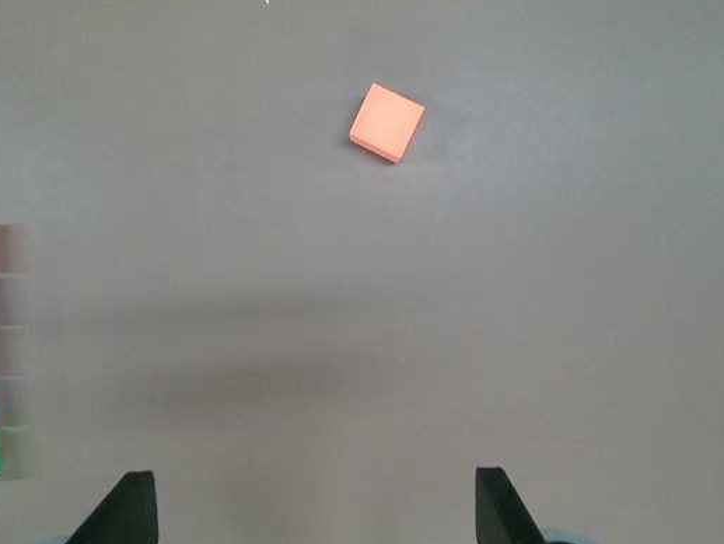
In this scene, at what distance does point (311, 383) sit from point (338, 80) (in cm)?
36.8

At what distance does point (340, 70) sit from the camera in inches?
24.94

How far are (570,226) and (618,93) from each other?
161 millimetres

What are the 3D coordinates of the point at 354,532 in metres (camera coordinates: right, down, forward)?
(-0.009, 0.341, 0.703)

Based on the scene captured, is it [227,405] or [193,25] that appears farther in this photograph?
[227,405]

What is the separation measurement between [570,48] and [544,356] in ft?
1.199

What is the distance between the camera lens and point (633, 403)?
0.679m

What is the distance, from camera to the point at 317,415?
0.684m

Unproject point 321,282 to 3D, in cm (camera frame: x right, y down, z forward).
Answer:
(-5.0, 1.3, 66.4)

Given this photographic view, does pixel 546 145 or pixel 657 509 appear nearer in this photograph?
pixel 546 145

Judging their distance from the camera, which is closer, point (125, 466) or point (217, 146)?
point (217, 146)

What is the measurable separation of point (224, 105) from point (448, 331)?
38.2 cm

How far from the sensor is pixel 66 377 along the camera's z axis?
26.82 inches

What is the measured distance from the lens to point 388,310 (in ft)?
2.189

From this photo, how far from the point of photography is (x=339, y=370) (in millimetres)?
677

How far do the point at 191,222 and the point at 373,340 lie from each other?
26.5 centimetres

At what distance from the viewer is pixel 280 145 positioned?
644mm

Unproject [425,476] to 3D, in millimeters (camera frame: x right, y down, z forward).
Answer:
(81, 262, 693)

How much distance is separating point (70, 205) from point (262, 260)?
24.5 centimetres

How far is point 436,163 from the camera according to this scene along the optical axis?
0.646 meters

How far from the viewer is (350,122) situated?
0.641 meters
